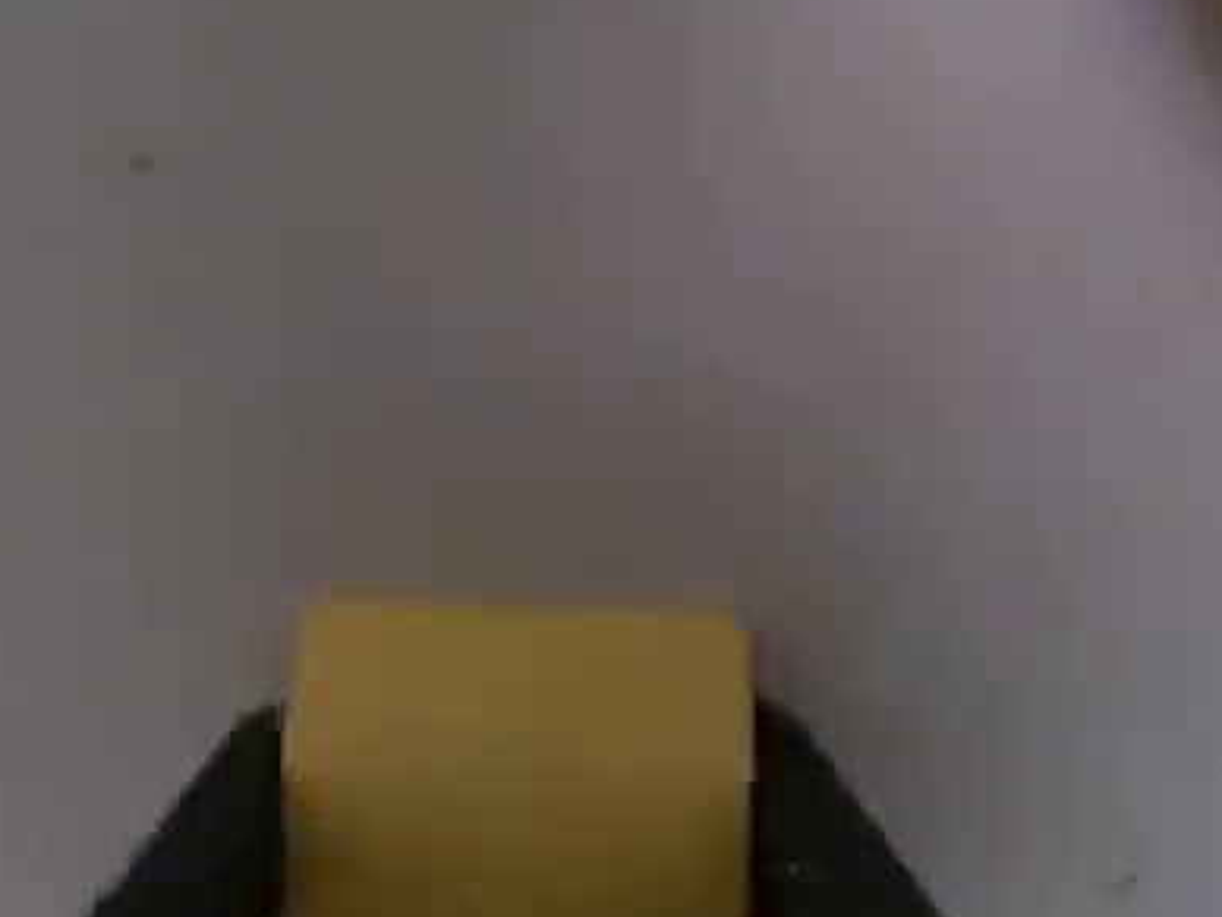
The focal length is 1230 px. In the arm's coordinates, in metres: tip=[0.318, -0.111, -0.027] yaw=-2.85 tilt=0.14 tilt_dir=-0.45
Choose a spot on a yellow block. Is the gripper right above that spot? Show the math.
Yellow block: pixel (514, 757)
Going straight down, the gripper lands at: (515, 786)
Offset right in the image ≈ 0.001 m
Offset up in the image ≈ 0.013 m
Image right, in the arm's axes = (cos(yaw), sin(yaw)) = (cos(-2.85), sin(-2.85)) = (-0.958, -0.287)
Image up, in the arm's axes = (-sin(yaw), cos(yaw)) = (0.287, -0.958)
Move = offset right × image right + offset up × image up = 0.001 × (-0.958, -0.287) + 0.013 × (0.287, -0.958) = (0.003, -0.013) m
Target = tip + move = (0.318, -0.111) + (0.003, -0.013) = (0.321, -0.124) m
Distance to move = √(0.003² + (-0.013)²) = 0.013 m
Lined up (within 0.02 m)? 0.013 < 0.02, so yes
